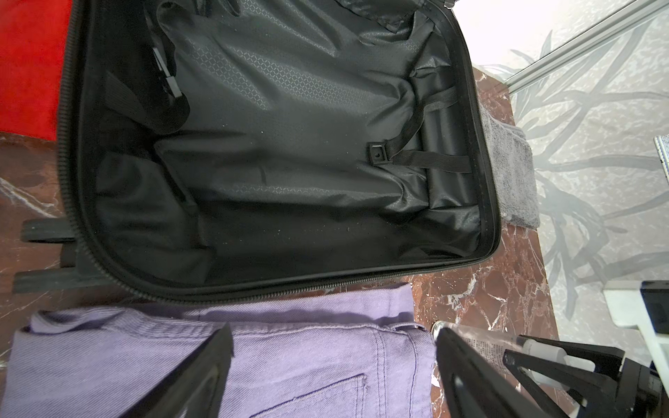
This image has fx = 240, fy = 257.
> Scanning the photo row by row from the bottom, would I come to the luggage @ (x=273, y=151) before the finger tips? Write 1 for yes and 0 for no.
0
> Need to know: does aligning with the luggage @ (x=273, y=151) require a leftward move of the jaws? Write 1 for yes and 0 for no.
1
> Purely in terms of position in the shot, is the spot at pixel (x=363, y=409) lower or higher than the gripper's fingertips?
lower
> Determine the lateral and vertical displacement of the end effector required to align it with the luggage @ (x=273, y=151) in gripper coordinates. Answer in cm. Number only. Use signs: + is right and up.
[-6.2, 2.5]
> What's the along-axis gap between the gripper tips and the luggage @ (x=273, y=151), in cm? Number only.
19.1
